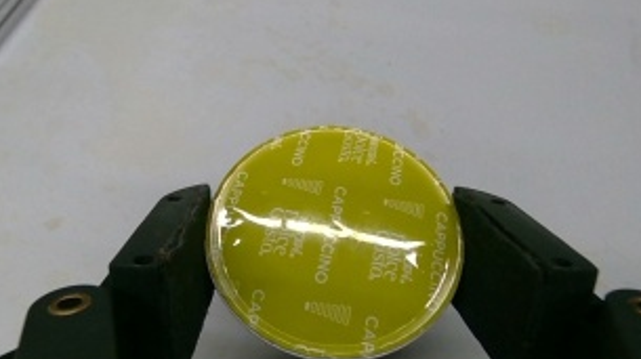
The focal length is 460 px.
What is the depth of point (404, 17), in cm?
20.6
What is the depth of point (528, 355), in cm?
7.0
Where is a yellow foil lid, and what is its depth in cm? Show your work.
Location: (333, 242)
Edge pixels: (246, 154), (423, 331)
Size in the image = sqrt((423 - 246)^2 + (331 - 154)^2) = 250 px
Physical size ≈ 4.6 cm
Depth = focal length * physical size / size in the image = 460 * 4.6 / 250 = 8.5 cm
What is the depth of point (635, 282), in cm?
13.6
